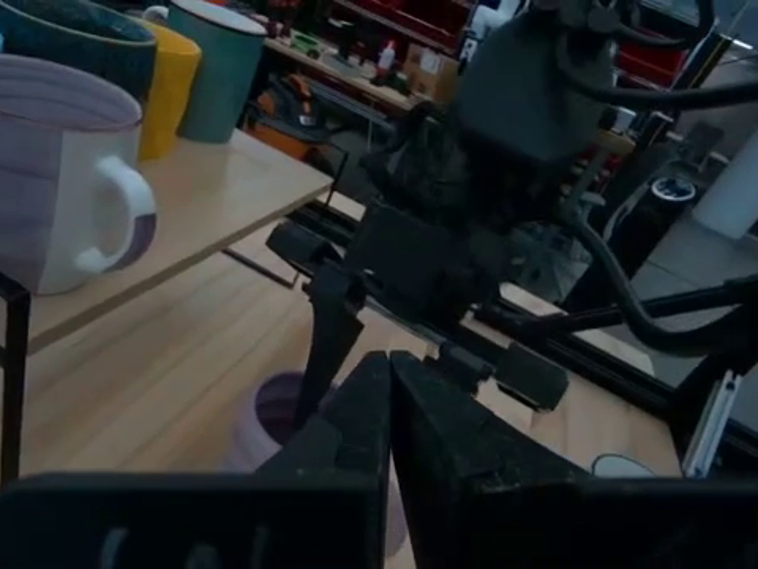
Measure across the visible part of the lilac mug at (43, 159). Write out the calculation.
Real size ≈ 12.2 cm
Edge pixels: (29, 59), (63, 291)
Size in the image = √((63 − 29)² + (291 − 59)²) = 234 px
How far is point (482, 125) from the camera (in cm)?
21.5
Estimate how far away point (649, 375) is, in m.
0.759
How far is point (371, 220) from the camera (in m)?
0.244
